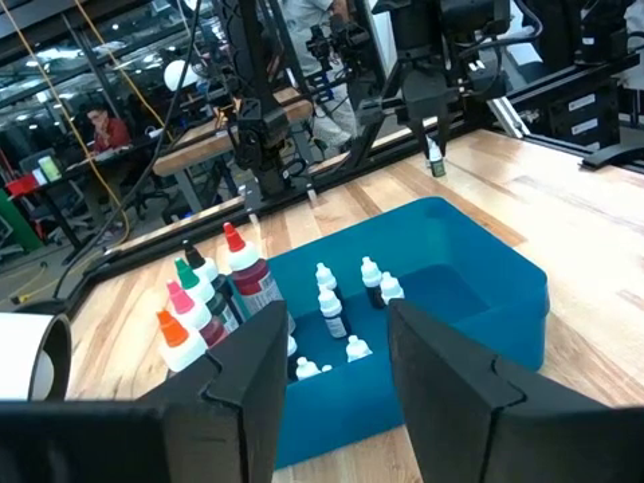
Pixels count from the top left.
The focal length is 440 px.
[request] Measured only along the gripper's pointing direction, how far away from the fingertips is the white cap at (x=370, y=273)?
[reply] approximately 265 millimeters
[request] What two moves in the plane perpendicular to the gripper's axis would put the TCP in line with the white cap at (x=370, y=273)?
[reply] right: 52 millimeters, down: 102 millimeters
